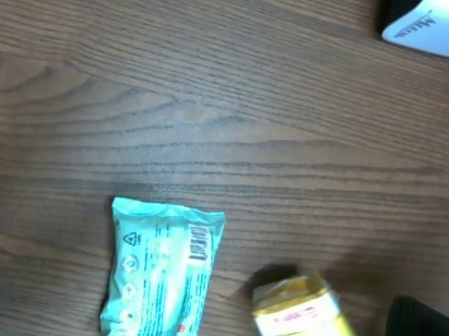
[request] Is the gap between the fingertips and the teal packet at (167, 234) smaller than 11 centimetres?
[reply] Nope
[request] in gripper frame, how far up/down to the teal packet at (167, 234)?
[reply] 9.2 centimetres down
